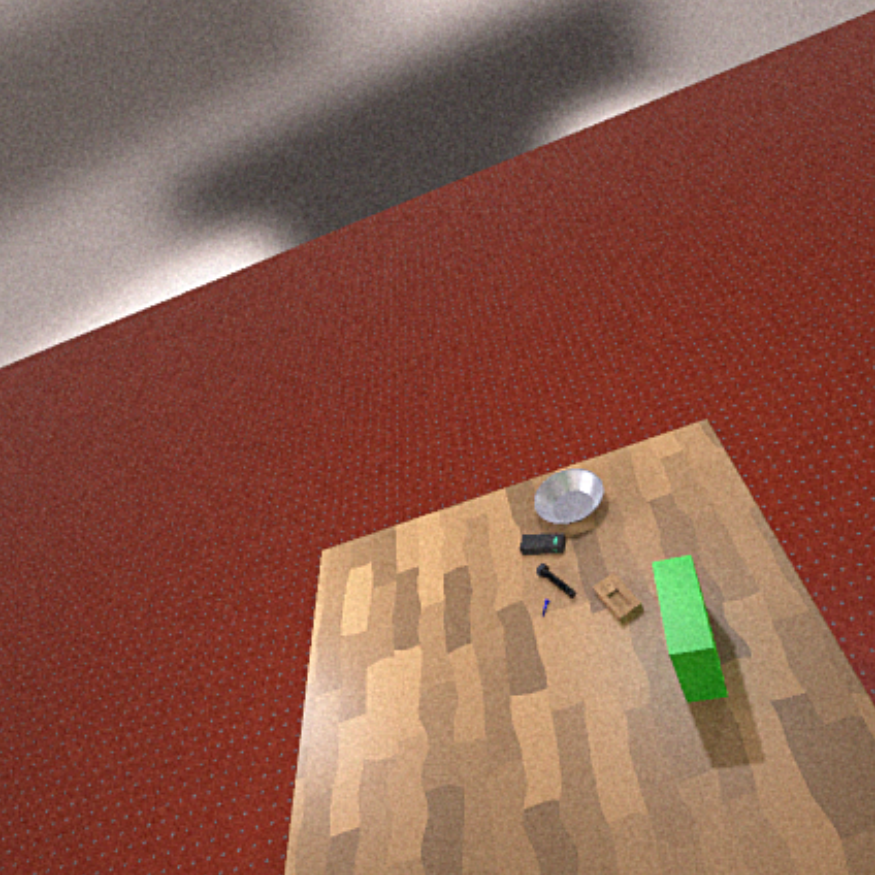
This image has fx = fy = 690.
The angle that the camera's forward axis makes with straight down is 54 degrees.
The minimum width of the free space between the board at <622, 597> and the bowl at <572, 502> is 10.4 cm.
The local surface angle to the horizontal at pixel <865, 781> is 0 degrees.
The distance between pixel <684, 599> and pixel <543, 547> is 29.1 cm.
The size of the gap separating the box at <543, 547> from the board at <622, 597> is 9.0 cm.
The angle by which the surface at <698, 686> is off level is 90 degrees.
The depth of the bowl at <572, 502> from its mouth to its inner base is 2.7 cm.
